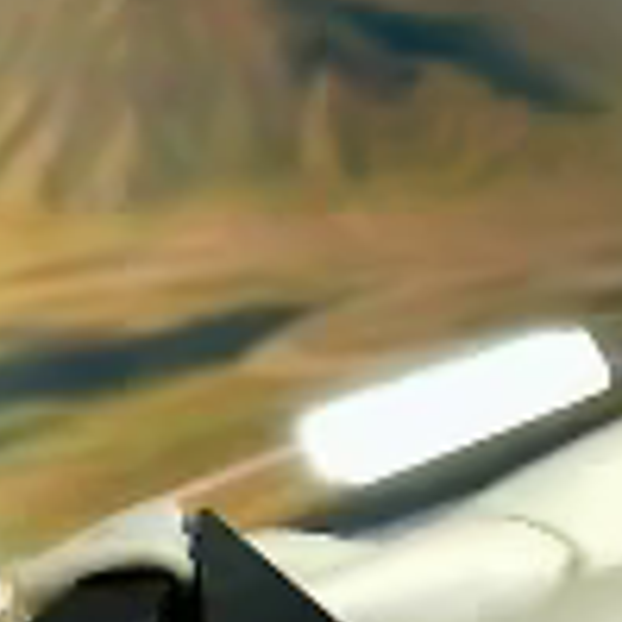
the spot at pixel column 91, row 210 depth (from camera):
68.4 cm
the spot at pixel column 141, row 122 depth (from camera):
73.2 cm
the spot at pixel column 323, row 348 depth (from camera):
72.8 cm
